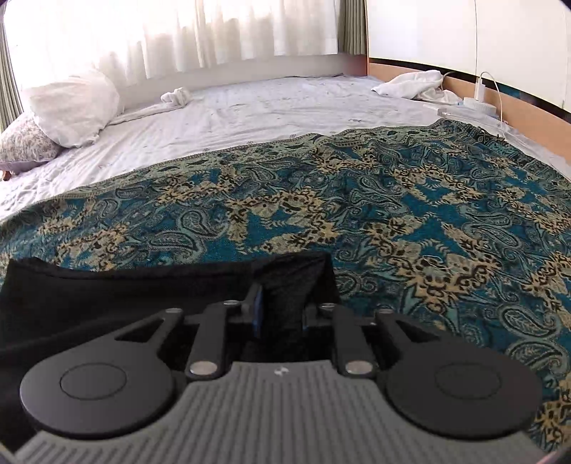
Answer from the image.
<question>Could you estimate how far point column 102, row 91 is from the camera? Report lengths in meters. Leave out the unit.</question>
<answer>0.900</answer>
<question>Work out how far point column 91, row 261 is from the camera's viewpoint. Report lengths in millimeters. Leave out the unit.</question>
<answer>235</answer>
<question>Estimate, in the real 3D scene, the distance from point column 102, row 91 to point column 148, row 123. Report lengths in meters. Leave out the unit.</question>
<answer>0.472</answer>
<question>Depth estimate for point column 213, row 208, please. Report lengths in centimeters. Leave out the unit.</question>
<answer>30.1</answer>
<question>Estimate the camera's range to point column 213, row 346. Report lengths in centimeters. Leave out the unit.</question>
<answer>6.6</answer>
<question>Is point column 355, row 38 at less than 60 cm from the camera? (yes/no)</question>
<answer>No.</answer>
